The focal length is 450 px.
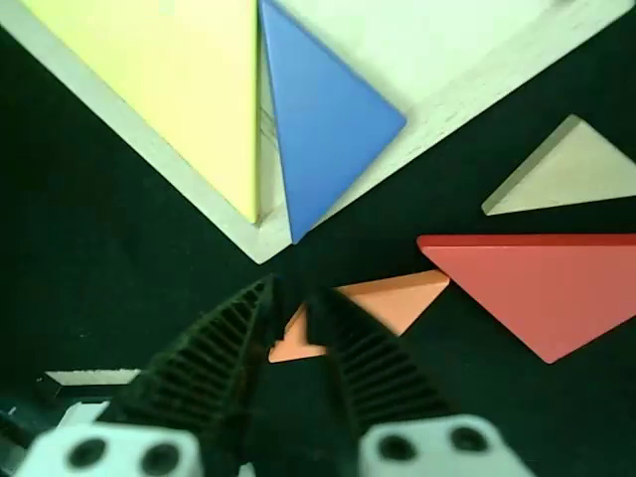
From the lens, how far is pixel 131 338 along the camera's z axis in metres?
0.18

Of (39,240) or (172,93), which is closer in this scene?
(172,93)

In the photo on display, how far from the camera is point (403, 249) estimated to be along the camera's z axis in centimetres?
15.2

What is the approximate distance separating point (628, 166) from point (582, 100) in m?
0.02

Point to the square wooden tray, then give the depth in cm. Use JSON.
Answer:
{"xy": [476, 84], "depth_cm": 12.3}

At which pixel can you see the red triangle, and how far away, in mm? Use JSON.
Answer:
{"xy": [543, 283], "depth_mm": 147}

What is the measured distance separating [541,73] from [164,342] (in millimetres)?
158

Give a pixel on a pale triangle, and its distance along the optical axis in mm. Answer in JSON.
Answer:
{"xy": [572, 169], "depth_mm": 129}

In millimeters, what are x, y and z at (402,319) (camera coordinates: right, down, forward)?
(31, 30, 156)

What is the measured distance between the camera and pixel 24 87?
13.1cm

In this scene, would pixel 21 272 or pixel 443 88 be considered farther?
pixel 21 272

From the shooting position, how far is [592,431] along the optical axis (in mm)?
191

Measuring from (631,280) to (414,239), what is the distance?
0.07m

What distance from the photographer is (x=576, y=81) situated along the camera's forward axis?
0.405 ft

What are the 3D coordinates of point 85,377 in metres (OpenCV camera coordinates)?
(-0.095, 0.061, 0.191)

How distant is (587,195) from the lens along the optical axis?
13.3 centimetres

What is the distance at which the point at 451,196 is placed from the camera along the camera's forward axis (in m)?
0.14

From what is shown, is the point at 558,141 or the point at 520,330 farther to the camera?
the point at 520,330

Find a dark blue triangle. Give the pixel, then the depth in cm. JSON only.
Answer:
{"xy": [318, 119], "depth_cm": 12.5}

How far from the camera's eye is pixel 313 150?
0.13m

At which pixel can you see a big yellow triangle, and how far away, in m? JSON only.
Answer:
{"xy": [179, 79], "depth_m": 0.123}

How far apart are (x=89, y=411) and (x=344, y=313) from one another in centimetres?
14.4
